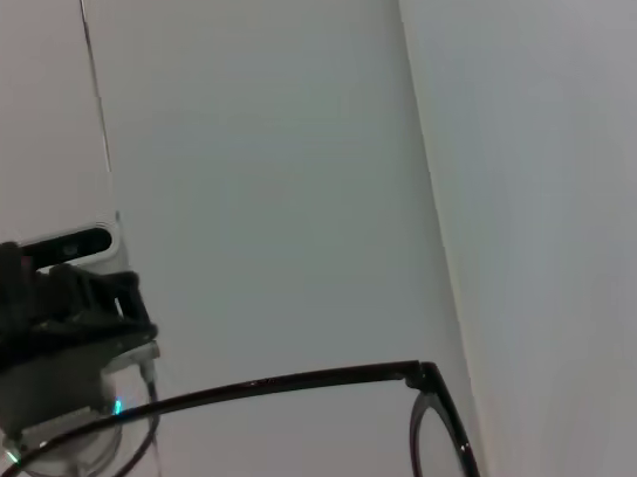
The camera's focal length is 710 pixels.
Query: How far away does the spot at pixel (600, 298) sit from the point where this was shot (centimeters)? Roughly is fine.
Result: 65 cm
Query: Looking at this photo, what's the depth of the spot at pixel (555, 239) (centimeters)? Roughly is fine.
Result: 69 cm
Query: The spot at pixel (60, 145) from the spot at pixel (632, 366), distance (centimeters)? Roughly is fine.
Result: 57 cm
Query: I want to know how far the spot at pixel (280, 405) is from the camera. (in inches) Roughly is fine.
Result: 31 in
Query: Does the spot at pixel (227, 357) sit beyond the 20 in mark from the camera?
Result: yep
